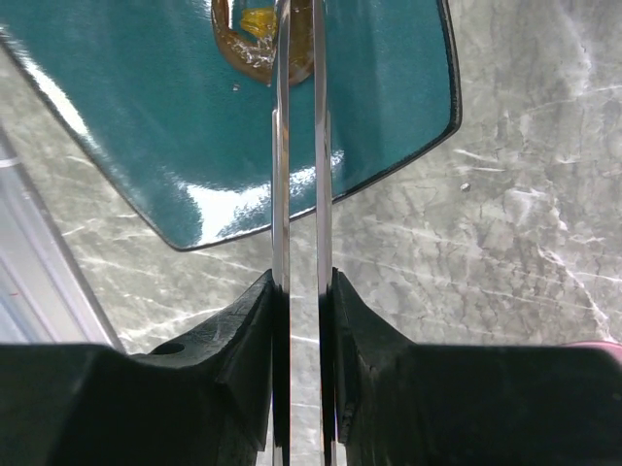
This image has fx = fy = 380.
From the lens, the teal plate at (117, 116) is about 19.2 centimeters away.
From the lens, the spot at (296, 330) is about 27.8 centimeters away.
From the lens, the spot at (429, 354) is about 3.3 centimeters away.
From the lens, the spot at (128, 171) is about 20.4 centimeters away.
